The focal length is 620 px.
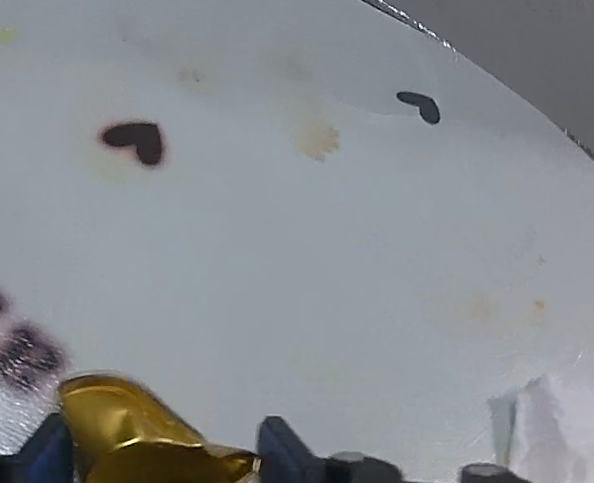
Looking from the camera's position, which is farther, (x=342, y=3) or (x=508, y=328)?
(x=342, y=3)

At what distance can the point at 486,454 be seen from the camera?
8.32 inches

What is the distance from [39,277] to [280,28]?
0.222 m

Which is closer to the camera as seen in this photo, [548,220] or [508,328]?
[508,328]

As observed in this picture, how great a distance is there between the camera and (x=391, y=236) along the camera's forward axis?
265mm

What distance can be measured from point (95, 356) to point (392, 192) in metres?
0.159

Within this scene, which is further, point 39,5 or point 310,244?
point 39,5

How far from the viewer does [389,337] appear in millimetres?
228

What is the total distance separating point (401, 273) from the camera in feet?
0.828

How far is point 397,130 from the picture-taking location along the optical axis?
31.9 centimetres

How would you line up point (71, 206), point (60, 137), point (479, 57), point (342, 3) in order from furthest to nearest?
point (479, 57) → point (342, 3) → point (60, 137) → point (71, 206)

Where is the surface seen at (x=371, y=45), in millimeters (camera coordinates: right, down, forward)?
(50, -121, 373)

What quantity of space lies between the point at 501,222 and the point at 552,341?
68 mm

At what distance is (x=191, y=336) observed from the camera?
0.197m

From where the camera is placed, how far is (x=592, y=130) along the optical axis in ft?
2.126

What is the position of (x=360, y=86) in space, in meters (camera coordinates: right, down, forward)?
(0.037, -0.085, 0.335)

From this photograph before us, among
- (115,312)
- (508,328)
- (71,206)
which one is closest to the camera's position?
(115,312)

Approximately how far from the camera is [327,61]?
1.118 ft

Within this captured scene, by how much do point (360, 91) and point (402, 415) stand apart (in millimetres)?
187

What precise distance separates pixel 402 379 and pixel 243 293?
0.213ft

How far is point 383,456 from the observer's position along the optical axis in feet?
0.640

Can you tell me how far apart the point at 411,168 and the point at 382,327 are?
0.102 m

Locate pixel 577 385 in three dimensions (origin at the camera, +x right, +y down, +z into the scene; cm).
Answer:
(12.8, 6.0, 25.3)
